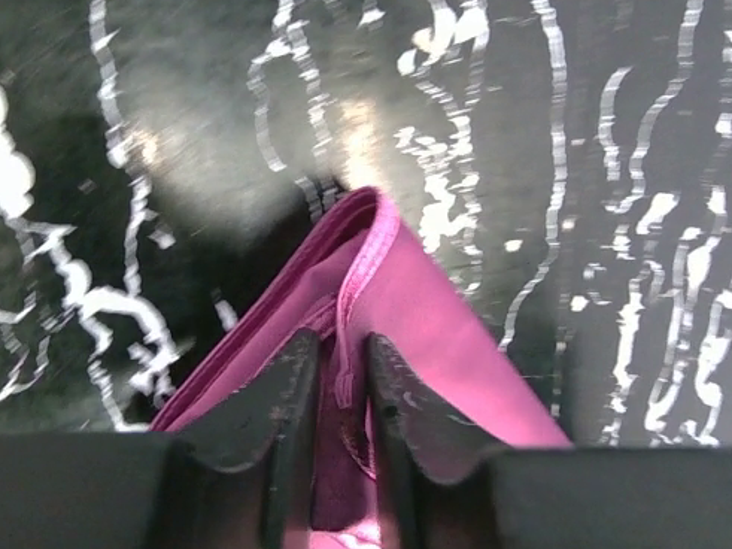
> Need to know the nearer one: pixel (585, 488) or pixel (722, 236).
A. pixel (722, 236) B. pixel (585, 488)
B.
> Okay, pixel (594, 387) versus pixel (467, 297): which one's closer to the camera?
A. pixel (594, 387) B. pixel (467, 297)
B.
> Please determine how far apart pixel (172, 272) and pixel (722, 236) are.
A. 107 cm B. 220 cm C. 25 cm D. 52 cm
C.
> Where along the depth axis is pixel (509, 218), counting from the camera?
A. 56 cm B. 33 cm C. 20 cm
C.
> Depth check: which is nearer the camera, pixel (474, 69) or pixel (172, 272)?
A. pixel (474, 69) B. pixel (172, 272)
B.
> What's the 3D distance pixel (585, 488) to pixel (594, 387)?
A. 24 cm B. 43 cm
A.
